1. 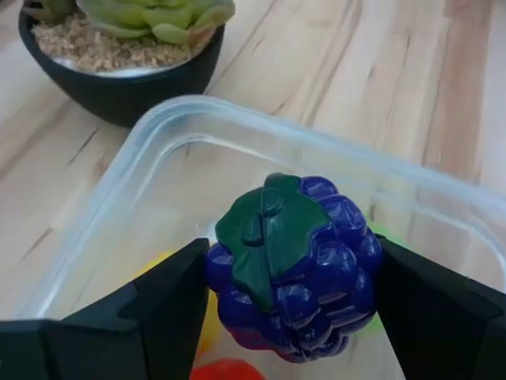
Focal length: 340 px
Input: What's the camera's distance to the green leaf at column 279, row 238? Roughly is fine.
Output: 8 cm.
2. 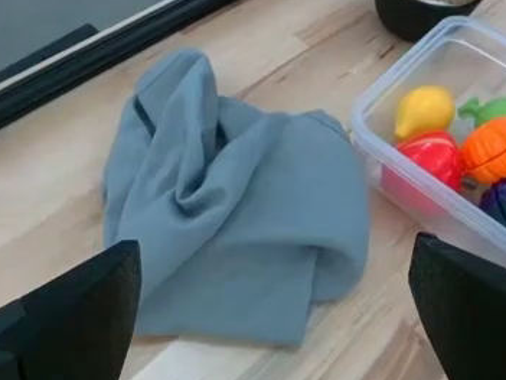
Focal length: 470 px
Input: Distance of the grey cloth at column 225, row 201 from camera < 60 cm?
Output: Yes.
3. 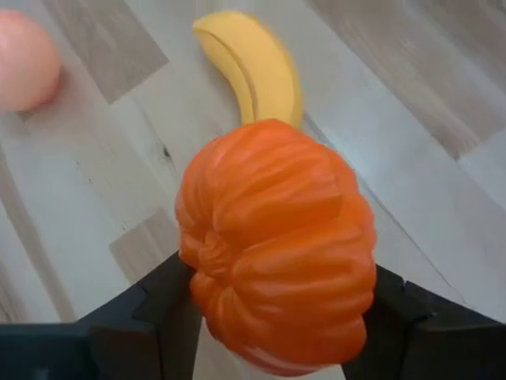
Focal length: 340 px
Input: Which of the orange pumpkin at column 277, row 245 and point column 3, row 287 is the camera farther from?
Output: Point column 3, row 287.
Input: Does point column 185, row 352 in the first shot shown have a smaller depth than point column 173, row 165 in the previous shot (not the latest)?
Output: Yes.
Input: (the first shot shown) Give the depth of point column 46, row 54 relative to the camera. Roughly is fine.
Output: 16 cm.
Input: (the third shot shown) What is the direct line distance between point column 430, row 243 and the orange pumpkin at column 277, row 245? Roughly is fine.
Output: 14 cm.
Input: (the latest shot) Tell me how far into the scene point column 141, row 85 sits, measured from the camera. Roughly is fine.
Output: 21 cm.
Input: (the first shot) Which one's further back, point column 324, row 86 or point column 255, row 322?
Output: Point column 324, row 86.
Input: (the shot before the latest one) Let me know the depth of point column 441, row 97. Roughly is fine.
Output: 38 cm.
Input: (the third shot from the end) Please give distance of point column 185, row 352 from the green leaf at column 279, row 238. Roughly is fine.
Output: 4 cm.
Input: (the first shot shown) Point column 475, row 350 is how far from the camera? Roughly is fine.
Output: 6 cm.
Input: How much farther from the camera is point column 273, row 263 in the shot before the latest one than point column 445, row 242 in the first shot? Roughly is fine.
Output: 10 cm.
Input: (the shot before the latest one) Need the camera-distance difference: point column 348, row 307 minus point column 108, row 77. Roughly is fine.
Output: -8 cm.
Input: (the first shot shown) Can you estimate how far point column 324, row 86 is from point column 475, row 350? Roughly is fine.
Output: 22 cm.
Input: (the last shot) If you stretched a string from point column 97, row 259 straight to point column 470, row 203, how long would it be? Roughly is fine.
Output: 20 cm.
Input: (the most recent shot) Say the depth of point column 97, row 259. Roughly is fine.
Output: 19 cm.
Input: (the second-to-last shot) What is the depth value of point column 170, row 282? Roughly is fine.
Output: 29 cm.
